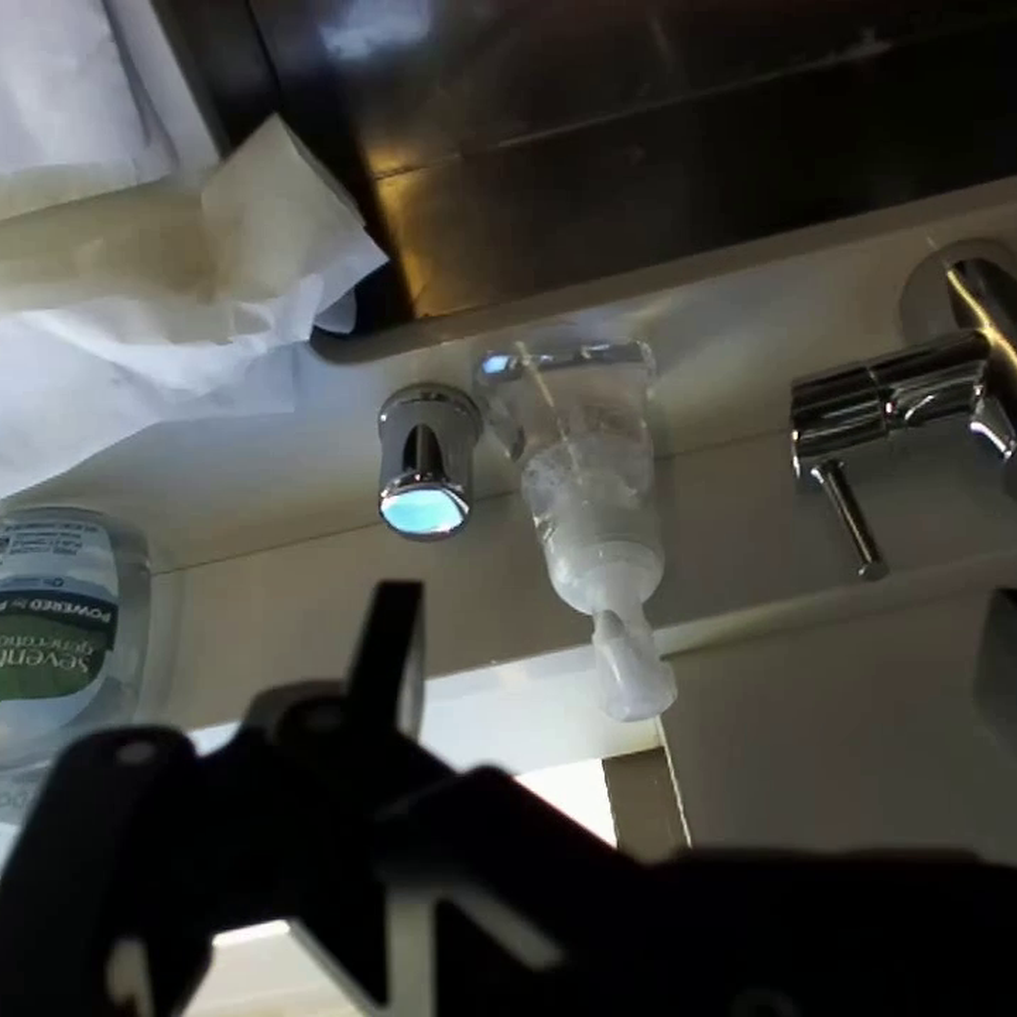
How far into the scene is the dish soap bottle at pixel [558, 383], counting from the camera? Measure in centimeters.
Depth: 43.7 cm.
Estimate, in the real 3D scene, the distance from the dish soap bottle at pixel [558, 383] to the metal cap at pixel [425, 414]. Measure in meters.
About 0.064 m apart.
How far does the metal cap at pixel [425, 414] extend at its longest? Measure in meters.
Estimated 0.073 m.
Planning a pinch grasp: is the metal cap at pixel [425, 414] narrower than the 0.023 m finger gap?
No
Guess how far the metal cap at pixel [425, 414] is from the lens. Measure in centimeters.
The metal cap at pixel [425, 414] sits about 46.2 cm away.
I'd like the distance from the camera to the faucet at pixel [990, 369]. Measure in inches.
The depth is 15.9 in.
